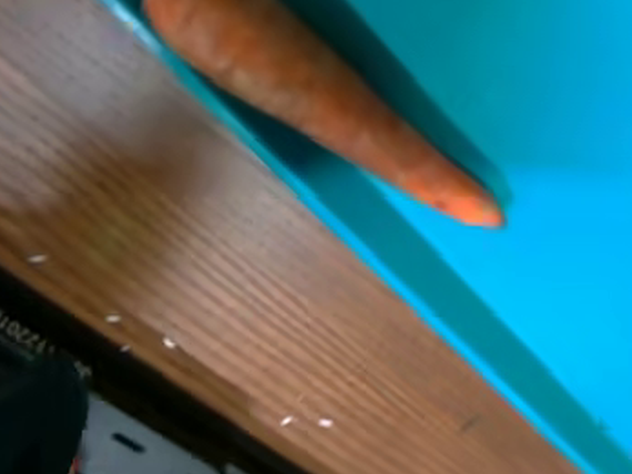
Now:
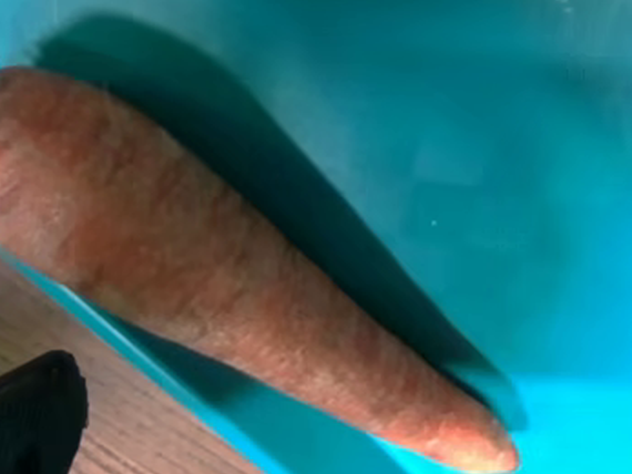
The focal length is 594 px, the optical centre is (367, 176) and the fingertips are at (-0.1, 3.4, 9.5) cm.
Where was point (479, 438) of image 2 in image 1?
[473, 195]
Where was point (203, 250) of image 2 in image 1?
[291, 50]
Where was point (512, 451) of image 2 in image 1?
[500, 213]
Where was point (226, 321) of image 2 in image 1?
[306, 95]
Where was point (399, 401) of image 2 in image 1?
[417, 160]
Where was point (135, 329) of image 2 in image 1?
[247, 108]
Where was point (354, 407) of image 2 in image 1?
[385, 161]
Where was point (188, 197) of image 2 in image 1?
[281, 20]
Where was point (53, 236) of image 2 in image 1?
[211, 40]
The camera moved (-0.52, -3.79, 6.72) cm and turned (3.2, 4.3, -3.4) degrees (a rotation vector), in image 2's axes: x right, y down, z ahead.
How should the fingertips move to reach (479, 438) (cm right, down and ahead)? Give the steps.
Same point in image 1: (473, 195)
Lens distortion: small
Corrected for the turn = (473, 195) rotated by (-3.2, -4.3, 3.4) degrees = (426, 233)
Parallax in y = 233 − 438 = -205 px
Pixels from centre = 233 − 176 = 57 px
Depth = (focal length × move down − pixels from centre × move ahead) / parallax = (594 × (-3.79) − 57 × 6.72) / (-205) = (-2251.26 − 383.04) / (-205) = -2634.3 / (-205) = 12.9 cm
Right of the camera = (x − centre x) × depth / focal length = (479 − 367) × 12.9 / 594 = 2.4 cm
Down from the camera = (y − centre y) × depth / focal length = (438 − 176) × 12.9 / 594 = 5.7 cm
From the fingertips = (right, down, depth) − fingertips = (2.4, 5.7, 12.9) − (-0.1, 3.4, 9.5) = (2.5, 2.3, 3.4) cm
Between the fingers? no
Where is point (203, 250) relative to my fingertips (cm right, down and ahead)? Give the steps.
Same point in image 1: (291, 50)
Lens distortion: small
Corrected for the turn = (291, 50) rotated by (-3.2, -4.3, 3.4) degrees = (253, 77)
Parallax in y = 77 − 250 = -173 px
Pixels from centre = 77 − 176 = -99 px
Depth = (focal length × move down − pixels from centre × move ahead) / parallax = (594 × (-3.79) − (-99) × 6.72) / (-173) = (-2251.26 − (-665.28)) / (-173) = -1585.98 / (-173) = 9.2 cm
Right of the camera = (x − centre x) × depth / focal length = (203 − 367) × 9.2 / 594 = -2.5 cm
Down from the camera = (y − centre y) × depth / focal length = (250 − 176) × 9.2 / 594 = 1.1 cm
From the fingertips = (right, down, depth) − fingertips = (-2.5, 1.1, 9.2) − (-0.1, 3.4, 9.5) = (-2.4, -2.3, -0.3) cm
Between the fingers? no
